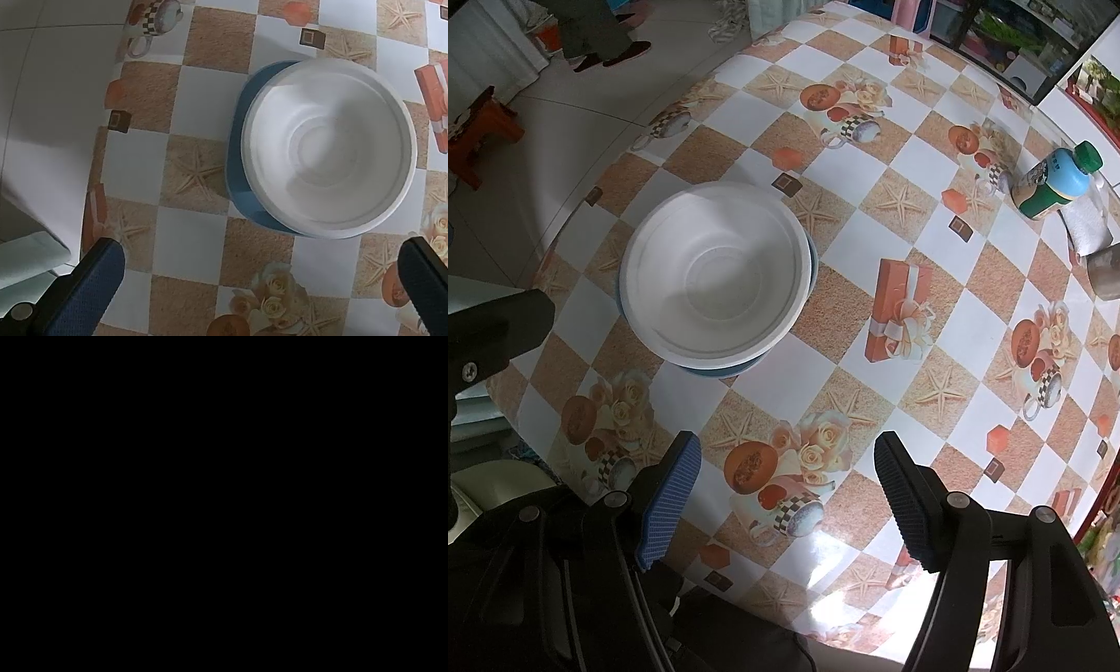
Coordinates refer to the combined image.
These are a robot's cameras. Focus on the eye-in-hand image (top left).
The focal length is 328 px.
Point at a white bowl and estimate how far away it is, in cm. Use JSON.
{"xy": [328, 150], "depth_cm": 27.2}
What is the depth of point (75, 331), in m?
0.073
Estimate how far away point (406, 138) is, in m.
0.233
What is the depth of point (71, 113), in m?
0.852
